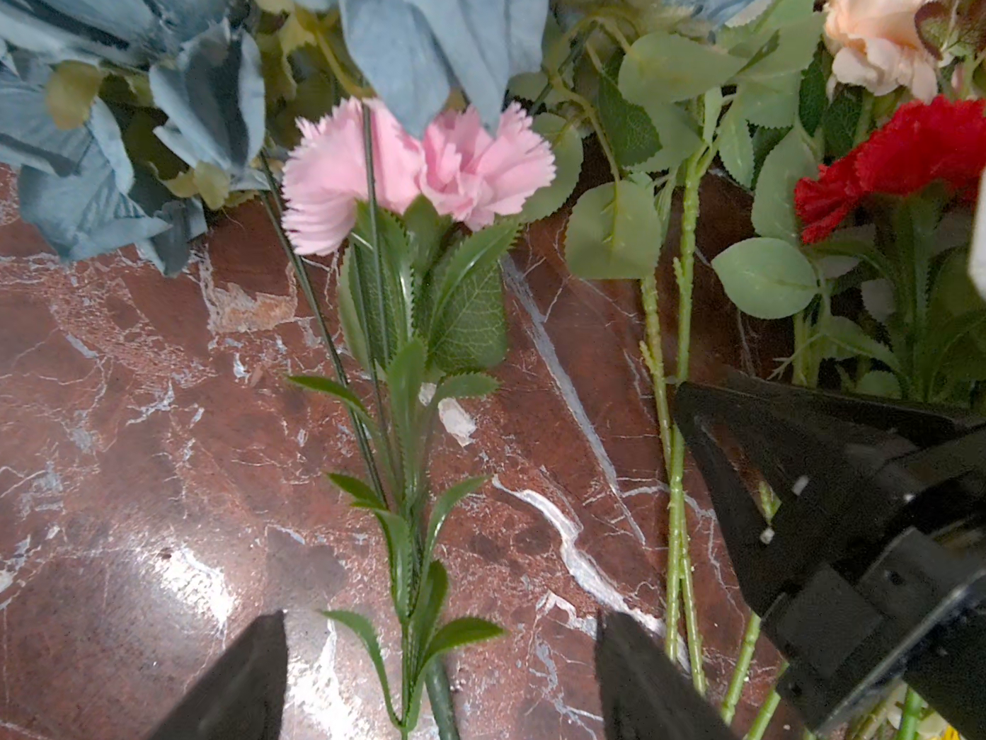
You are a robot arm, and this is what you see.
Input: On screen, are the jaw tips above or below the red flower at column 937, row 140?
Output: below
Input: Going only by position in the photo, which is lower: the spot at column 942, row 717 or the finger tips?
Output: the spot at column 942, row 717
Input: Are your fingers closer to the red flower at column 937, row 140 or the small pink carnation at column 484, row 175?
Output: small pink carnation
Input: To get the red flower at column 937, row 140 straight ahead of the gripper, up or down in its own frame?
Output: up
